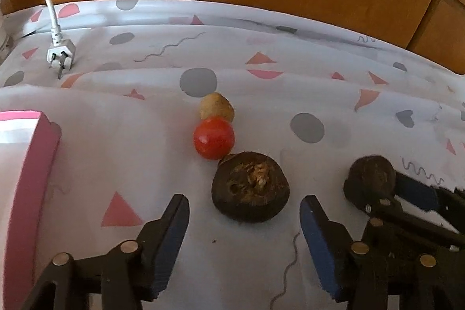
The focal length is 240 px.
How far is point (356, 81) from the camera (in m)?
0.266
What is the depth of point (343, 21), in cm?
31.8
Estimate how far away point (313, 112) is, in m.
0.212
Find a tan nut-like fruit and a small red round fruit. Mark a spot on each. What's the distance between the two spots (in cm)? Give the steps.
Tan nut-like fruit: at (217, 107), depth ≈ 17.0 cm
Small red round fruit: at (214, 138), depth ≈ 15.5 cm
Difference in the image plane ≈ 2.2 cm
Depth difference = 17.0 − 15.5 = 1.5 cm
Distance = √(difference in the image plane² + depth difference²) = √(2.2² + 1.5²) = 2.7 cm
